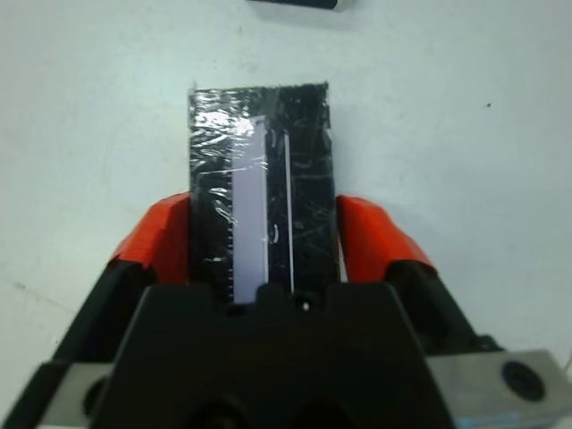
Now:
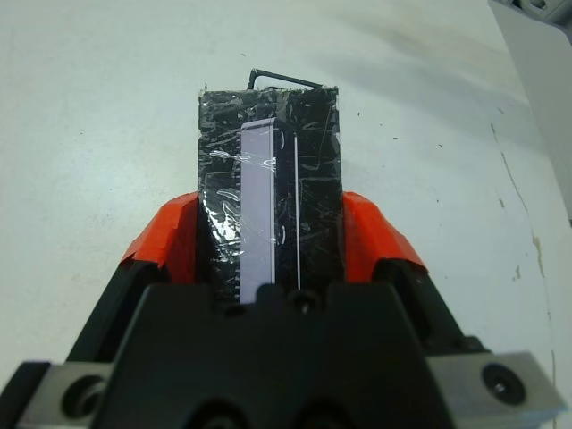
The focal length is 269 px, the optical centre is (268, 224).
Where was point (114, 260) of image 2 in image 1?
[143, 26]
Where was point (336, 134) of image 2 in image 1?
moved
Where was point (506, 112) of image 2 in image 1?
out of view
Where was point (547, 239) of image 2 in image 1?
out of view
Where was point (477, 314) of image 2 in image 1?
[544, 80]
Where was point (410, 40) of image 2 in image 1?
out of view
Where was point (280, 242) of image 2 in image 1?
moved
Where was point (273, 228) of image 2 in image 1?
moved
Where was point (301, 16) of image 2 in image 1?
out of view
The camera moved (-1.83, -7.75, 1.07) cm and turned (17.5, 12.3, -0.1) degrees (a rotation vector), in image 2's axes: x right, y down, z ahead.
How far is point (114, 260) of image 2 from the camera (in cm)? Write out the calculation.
Match in image 1: (143, 26)
Lens distortion: small
Without the rotation = (143, 26) rotated by (-17.5, -12.3, 0.1) degrees = (93, 117)
Parallax in y = 117 - 260 = -143 px
Pixels from centre = 117 - 224 = -107 px
Depth = (focal length × move down - pixels from centre × move ahead) / parallax = (269 × (-7.75) - (-107) × 1.07) / (-143) = (-2084.75 - (-114.49)) / (-143) = -1970.26 / (-143) = 13.8 cm
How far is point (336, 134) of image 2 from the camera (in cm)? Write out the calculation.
Match in image 1: it moved, so can't triangulate
Depth by eye ≈ 11.3 cm
